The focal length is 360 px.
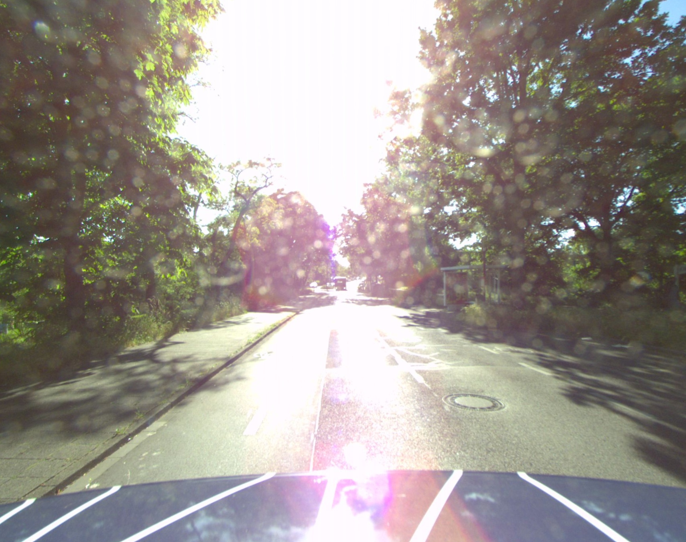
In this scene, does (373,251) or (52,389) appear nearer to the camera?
(52,389)

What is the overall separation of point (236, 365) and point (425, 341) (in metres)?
5.45

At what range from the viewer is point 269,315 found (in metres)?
19.6

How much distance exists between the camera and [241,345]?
9.90m

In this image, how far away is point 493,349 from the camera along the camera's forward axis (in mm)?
9322

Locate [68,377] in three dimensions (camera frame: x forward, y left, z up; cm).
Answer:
(631, 492, -191)

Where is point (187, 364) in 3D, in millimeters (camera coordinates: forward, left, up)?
(7505, 3301, -1966)

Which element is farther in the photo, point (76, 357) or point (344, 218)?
point (344, 218)

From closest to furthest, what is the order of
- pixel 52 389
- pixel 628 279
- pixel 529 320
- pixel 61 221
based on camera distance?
1. pixel 52 389
2. pixel 61 221
3. pixel 529 320
4. pixel 628 279

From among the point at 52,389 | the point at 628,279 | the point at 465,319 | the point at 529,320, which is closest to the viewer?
the point at 52,389

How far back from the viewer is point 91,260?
11.3 metres

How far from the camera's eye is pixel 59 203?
23.9ft

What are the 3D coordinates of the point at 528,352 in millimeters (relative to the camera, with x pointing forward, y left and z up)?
(9015, -4571, -2025)

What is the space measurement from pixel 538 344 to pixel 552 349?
79cm

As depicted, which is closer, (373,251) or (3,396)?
(3,396)

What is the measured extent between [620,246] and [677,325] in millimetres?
17592

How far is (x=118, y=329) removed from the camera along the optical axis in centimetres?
1005

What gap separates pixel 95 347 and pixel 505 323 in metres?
11.8

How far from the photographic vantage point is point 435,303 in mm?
24065

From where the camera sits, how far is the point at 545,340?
10.4 m

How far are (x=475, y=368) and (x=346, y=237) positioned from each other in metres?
41.4

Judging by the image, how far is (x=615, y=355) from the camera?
8353 mm

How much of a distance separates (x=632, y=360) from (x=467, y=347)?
11.1 ft
